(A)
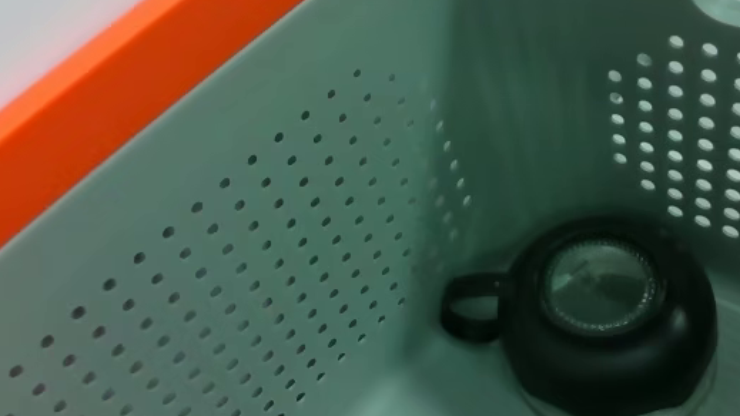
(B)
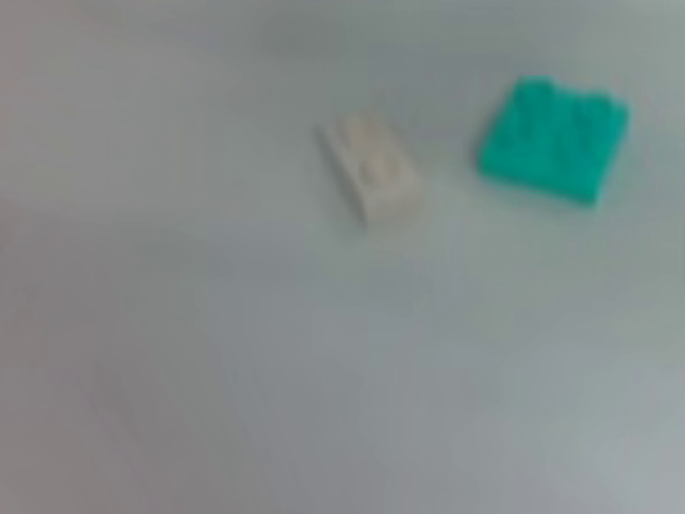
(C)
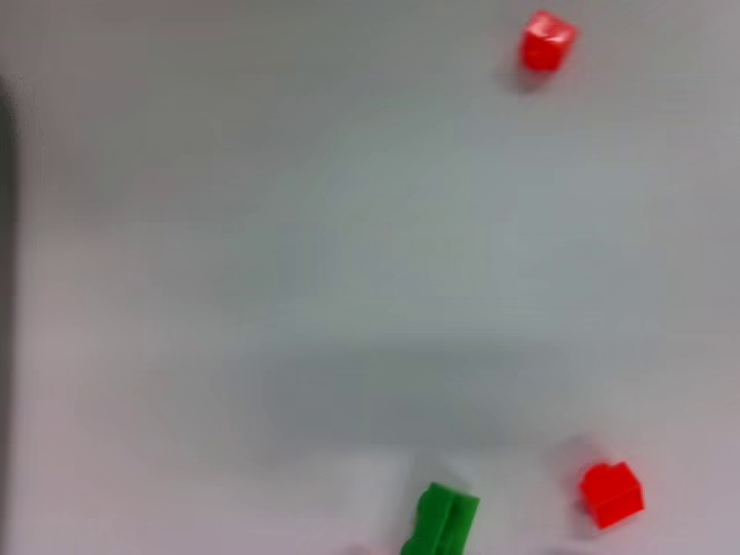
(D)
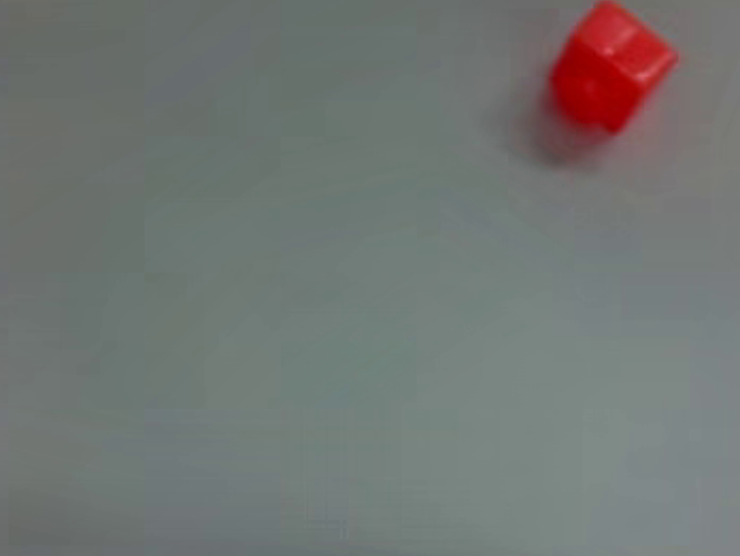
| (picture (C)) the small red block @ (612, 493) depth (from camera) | 211mm |
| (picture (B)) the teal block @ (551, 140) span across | 33mm |
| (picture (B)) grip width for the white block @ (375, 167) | 19mm |
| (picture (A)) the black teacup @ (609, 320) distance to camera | 286mm |
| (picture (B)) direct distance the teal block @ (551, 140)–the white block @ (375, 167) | 45mm |
